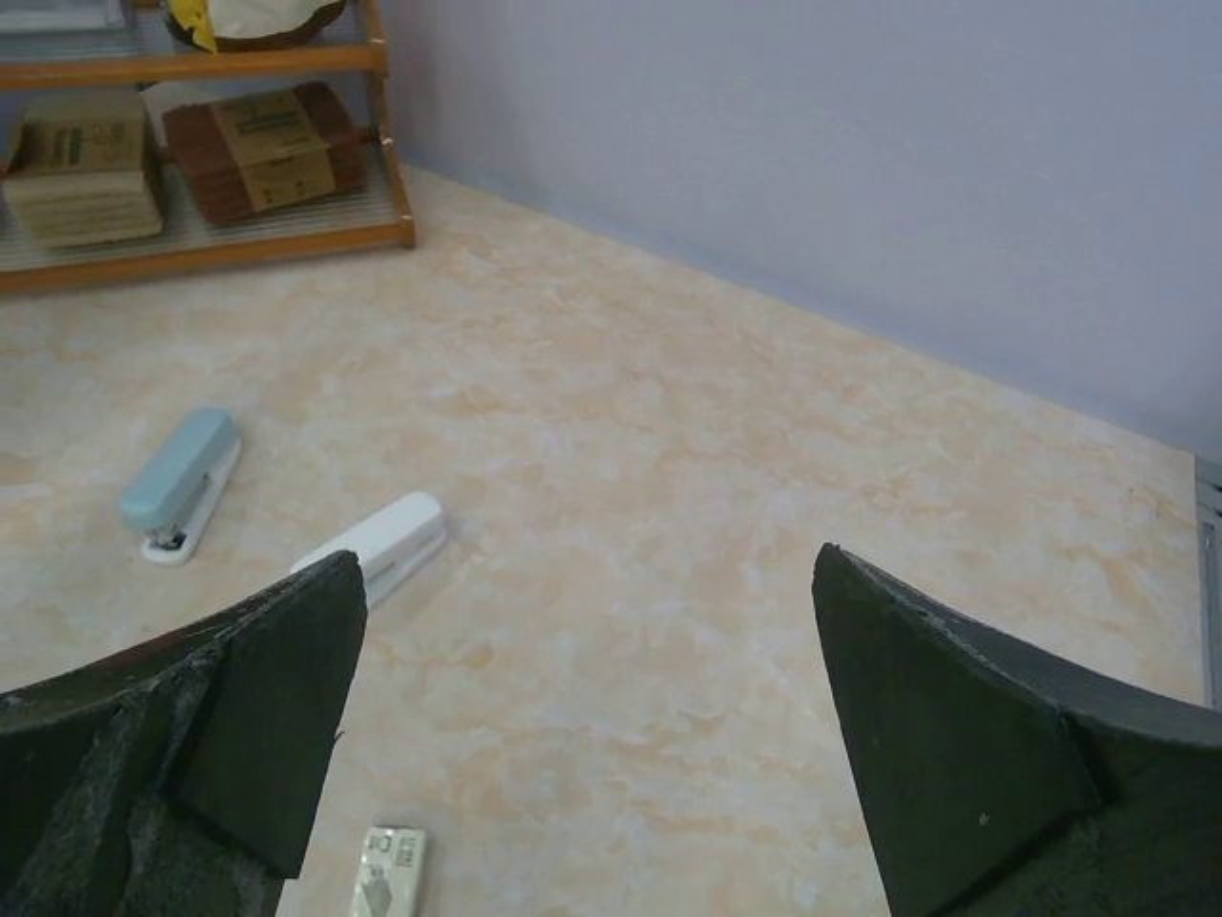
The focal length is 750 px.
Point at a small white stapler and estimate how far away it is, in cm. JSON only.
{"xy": [401, 535], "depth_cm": 45.3}
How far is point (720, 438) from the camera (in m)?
0.581
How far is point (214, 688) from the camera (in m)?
0.089
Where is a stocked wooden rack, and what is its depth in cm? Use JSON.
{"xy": [138, 56], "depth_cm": 56.7}
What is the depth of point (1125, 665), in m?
0.491
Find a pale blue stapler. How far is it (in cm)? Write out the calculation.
Position in the image: (167, 505)
Edge pixels: (143, 552), (214, 410)
Span in the image = sqrt((214 - 143)^2 + (552 - 410)^2) = 159 px
Physical span: about 10.2 cm
Depth = focal length * physical span / span in the image = 750 * 10.2 / 159 = 48.1 cm
